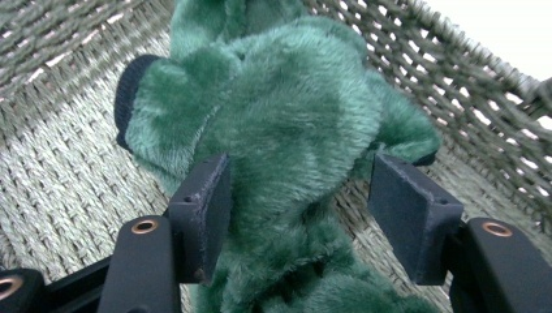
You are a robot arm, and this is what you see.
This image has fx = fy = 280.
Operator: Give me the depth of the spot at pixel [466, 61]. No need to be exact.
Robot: 0.11m
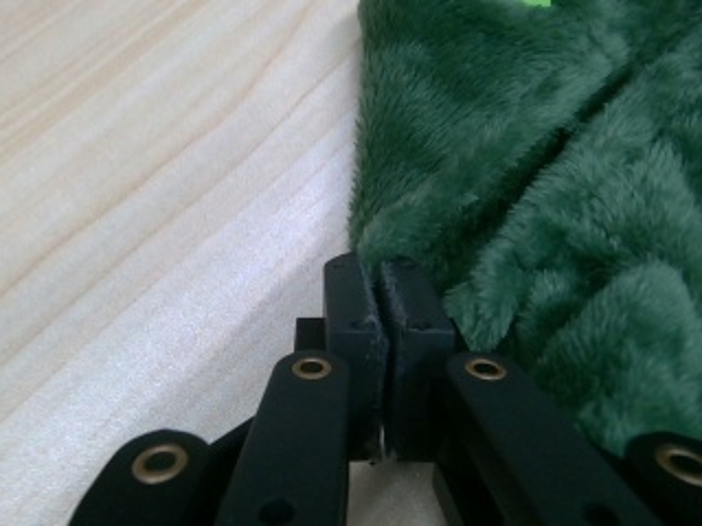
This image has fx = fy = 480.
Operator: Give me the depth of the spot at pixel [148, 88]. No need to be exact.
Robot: 0.14m
